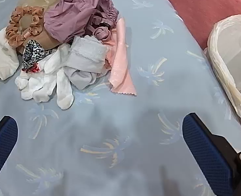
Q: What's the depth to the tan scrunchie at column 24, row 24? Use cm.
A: Roughly 27.2 centimeters from the viewpoint.
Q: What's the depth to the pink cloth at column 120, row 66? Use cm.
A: Roughly 26.1 centimeters from the viewpoint.
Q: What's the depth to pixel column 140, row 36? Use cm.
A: Roughly 32.5 centimeters from the viewpoint.
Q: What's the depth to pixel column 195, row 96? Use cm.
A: Roughly 26.6 centimeters from the viewpoint.
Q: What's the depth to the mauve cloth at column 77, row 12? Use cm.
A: Roughly 25.2 centimeters from the viewpoint.
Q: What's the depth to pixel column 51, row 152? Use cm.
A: Roughly 22.7 centimeters from the viewpoint.
